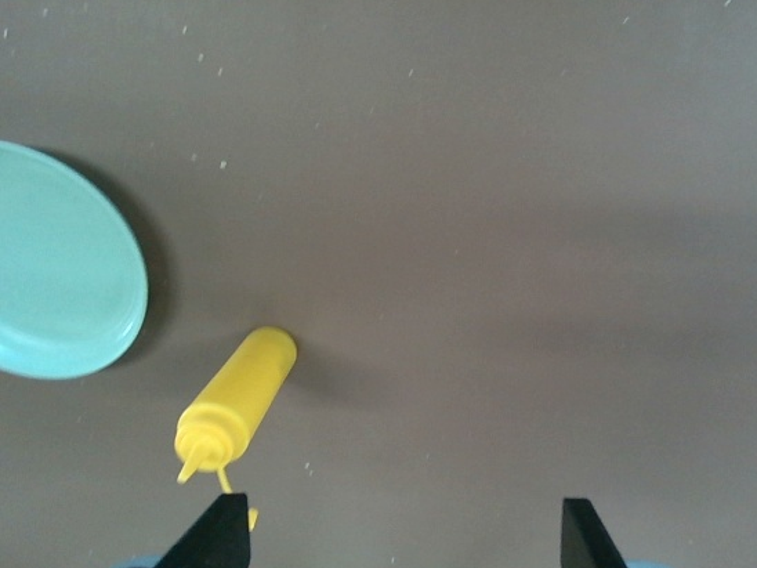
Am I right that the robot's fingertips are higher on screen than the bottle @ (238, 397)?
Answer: no
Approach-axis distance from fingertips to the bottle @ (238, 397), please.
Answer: 206 mm
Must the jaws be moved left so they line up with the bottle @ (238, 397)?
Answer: yes
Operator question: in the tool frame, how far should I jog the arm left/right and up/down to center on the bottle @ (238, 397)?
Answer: left: 131 mm / down: 21 mm
